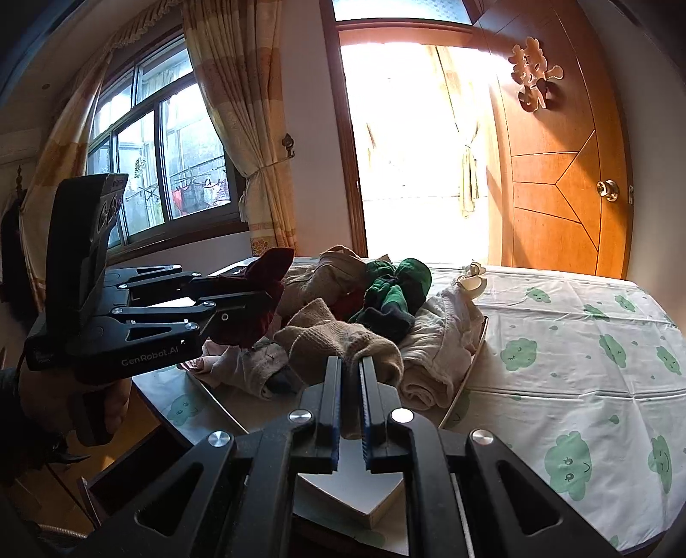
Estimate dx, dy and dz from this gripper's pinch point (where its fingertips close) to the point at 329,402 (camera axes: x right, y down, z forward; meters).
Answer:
(-0.007, 0.000, -0.045)

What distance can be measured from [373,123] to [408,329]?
1925mm

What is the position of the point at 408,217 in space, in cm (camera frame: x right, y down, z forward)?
(66.9, -84.3, 269.8)

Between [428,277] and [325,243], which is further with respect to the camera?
[325,243]

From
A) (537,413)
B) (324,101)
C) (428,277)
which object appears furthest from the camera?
(324,101)

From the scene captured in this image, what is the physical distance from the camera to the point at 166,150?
1.22 m

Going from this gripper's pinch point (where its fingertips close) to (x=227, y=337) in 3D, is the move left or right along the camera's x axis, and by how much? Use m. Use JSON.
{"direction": "left", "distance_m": 0.090}

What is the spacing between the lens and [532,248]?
0.88m

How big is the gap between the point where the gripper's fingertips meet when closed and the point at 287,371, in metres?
0.13

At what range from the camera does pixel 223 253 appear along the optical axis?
1334mm

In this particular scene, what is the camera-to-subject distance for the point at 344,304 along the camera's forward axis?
1.024 ft

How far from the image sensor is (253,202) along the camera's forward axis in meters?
1.15

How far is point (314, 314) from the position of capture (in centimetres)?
15.8

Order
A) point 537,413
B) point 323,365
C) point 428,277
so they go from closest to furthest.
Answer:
point 323,365
point 537,413
point 428,277

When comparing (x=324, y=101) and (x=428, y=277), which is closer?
(x=428, y=277)

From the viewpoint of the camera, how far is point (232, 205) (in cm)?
129.6

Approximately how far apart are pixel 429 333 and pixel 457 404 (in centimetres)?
7.5

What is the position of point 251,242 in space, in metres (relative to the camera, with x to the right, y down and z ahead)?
(-0.465, -0.260, 1.217)

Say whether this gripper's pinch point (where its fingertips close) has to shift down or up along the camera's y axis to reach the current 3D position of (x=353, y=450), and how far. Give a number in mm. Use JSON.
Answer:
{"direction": "down", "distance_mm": 85}

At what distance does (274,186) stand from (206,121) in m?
0.69

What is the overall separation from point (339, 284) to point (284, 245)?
0.97 metres

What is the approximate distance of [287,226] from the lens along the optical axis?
4.006ft

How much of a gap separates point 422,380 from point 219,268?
4.663 ft

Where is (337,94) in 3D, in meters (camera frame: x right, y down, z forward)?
(-0.041, -0.968, 0.999)

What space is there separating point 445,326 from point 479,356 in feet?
0.30

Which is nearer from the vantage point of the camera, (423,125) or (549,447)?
(549,447)

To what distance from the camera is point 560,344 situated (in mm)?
249
